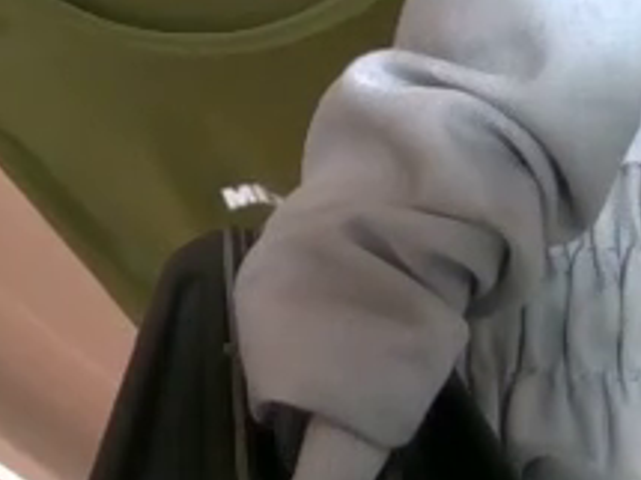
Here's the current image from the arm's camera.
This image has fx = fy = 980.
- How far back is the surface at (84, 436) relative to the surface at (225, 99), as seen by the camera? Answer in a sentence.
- The range offset of the surface at (84, 436) beyond the surface at (225, 99) is 37.8 cm.
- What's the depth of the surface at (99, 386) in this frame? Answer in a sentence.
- From the viewpoint of this photo, the surface at (99, 386) is 85.6 cm away.
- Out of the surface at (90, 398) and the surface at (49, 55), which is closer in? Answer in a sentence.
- Measured from the camera, the closer of the surface at (90, 398) and the surface at (49, 55) is the surface at (49, 55).
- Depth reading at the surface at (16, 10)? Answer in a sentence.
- The range from the camera to the surface at (16, 10) is 46.5 cm.
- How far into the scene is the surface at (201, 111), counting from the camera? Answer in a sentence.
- The surface at (201, 111) is at a depth of 49.0 cm.
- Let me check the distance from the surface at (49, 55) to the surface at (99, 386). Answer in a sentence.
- The straight-line distance between the surface at (49, 55) and the surface at (99, 386) is 43.7 cm.
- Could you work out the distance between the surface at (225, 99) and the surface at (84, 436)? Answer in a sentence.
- Taking depth into account, the surface at (225, 99) and the surface at (84, 436) are 48.1 cm apart.
